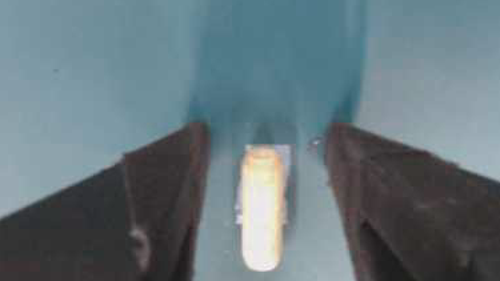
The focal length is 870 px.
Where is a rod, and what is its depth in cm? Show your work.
Location: (263, 208)
Endpoints: (259, 271), (264, 144)
Span in pixels = √((264 − 259)² + (271 − 144)²) = 127 px
Actual span ≈ 2.4 cm
Distance = focal length × actual span ÷ span in pixels = 870 × 2.4 ÷ 127 = 16.4 cm
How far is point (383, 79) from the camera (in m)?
0.159
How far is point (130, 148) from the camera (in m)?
0.161
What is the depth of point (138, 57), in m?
0.156
